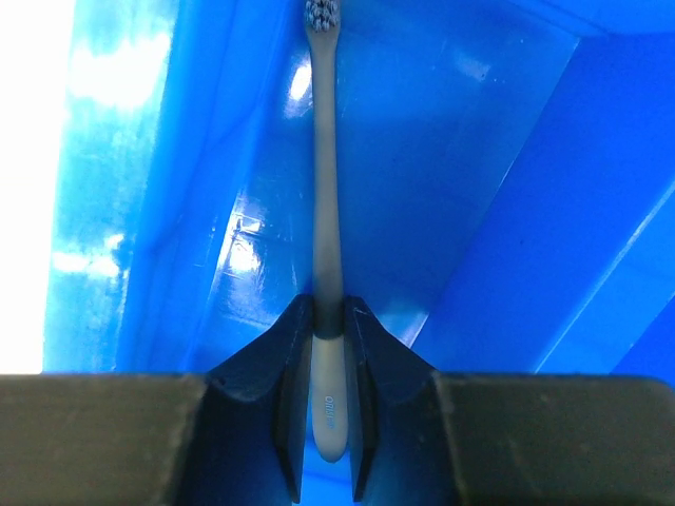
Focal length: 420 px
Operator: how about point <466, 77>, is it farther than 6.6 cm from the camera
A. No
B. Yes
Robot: B
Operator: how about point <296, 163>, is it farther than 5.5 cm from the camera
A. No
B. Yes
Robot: B
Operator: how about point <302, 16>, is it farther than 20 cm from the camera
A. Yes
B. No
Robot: B
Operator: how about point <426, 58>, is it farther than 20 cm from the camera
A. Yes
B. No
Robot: B
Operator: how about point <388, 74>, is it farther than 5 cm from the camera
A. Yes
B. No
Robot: A
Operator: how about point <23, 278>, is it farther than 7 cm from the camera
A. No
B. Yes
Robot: B
